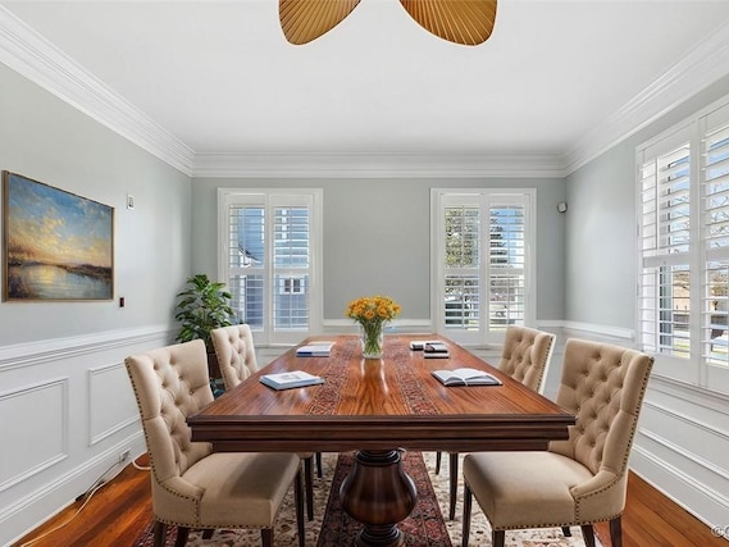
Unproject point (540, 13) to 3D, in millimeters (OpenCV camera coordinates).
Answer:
(858, -1269, 2064)

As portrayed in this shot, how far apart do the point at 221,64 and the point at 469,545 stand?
117 inches

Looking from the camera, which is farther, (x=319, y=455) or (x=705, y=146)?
(x=319, y=455)

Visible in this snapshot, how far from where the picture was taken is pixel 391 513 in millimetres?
1758

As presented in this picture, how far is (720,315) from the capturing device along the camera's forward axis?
7.32 ft

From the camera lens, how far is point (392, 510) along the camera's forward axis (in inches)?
69.2

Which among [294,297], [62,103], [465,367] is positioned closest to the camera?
[465,367]

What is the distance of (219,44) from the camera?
7.86 ft

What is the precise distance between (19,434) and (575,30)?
359cm

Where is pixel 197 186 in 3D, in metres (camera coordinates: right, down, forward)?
(-1.71, -0.89, 4.49)

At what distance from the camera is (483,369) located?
7.15 ft

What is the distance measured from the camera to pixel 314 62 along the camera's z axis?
2581mm

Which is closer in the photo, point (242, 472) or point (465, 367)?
point (242, 472)

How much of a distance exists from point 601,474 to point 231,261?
148 inches

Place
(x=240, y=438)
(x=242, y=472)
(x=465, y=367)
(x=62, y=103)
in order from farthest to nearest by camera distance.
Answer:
(x=62, y=103) > (x=465, y=367) > (x=242, y=472) > (x=240, y=438)

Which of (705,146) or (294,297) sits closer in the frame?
(705,146)

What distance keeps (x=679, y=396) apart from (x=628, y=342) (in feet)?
2.10

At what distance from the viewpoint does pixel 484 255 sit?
171 inches

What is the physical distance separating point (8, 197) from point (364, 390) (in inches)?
81.1

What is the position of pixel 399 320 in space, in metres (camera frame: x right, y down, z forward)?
(0.36, 0.48, 4.36)

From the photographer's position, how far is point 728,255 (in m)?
2.19

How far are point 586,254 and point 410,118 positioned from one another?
203 cm

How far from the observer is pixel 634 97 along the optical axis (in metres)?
2.95
